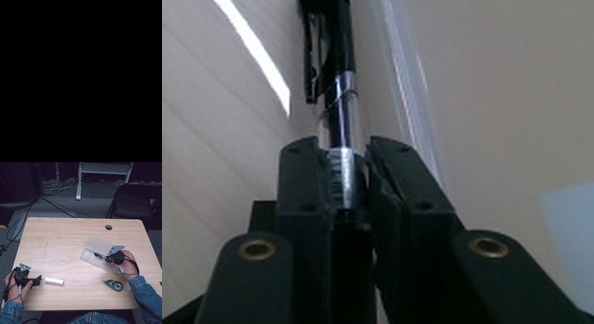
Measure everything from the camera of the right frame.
Input: Distance from camera: which is greater, the spot at (284,94) or the glossy black pen at (330,28)?
Output: The spot at (284,94)
Input: What's the 3D distance the glossy black pen at (330,28) to the spot at (453,176)? Answer in centimetres.
Output: 6.0 centimeters
Input: Please report the distance between the lens and the spot at (453,176). Answer in centimetres.
Output: 14.1 centimeters
Input: How much distance separates the camera from the spot at (386,254)? Answer in centimetres.
Output: 8.5 centimeters
Input: I want to know how far the spot at (488,50) is from the camera. Answer in centimetres.
Output: 16.3 centimeters
Input: distance from camera to the spot at (275,55)? Answer in centimetres.
Output: 13.2 centimeters
Input: Which sits closer to the camera, the spot at (459,128) or the spot at (284,279), in this frame?
Output: The spot at (284,279)
